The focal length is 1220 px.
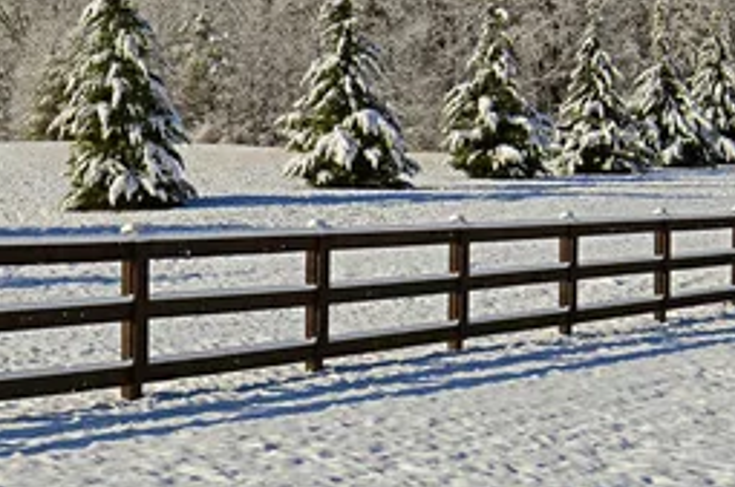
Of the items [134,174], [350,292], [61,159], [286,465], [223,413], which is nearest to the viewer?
[286,465]

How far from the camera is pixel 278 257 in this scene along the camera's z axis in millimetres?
19687

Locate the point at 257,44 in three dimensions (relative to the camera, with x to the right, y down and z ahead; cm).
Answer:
(-452, -822, 4992)

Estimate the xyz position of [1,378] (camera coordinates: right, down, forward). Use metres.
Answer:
(-2.37, 0.87, 7.94)

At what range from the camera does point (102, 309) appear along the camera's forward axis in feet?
27.5

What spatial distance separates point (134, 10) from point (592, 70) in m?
14.9

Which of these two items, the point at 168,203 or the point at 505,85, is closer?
the point at 168,203

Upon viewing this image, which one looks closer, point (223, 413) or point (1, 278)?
point (223, 413)

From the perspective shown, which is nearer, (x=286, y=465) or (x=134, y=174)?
(x=286, y=465)

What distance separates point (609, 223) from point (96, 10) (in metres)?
16.9

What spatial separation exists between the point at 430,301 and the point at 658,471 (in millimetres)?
8525

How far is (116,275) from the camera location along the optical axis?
673 inches

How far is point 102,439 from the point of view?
7554 mm

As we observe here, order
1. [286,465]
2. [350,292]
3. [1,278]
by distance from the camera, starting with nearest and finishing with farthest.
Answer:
[286,465], [350,292], [1,278]

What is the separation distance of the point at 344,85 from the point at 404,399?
22.1 m

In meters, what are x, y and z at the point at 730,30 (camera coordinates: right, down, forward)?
(13.68, -8.07, 46.18)

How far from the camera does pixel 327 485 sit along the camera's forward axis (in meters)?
6.73

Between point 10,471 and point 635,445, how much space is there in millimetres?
3887

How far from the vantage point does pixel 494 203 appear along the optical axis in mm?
27500

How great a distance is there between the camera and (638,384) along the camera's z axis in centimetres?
1012

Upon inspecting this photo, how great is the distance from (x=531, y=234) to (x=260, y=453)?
16.8ft

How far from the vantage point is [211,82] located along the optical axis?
51.9m

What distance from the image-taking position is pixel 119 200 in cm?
2610
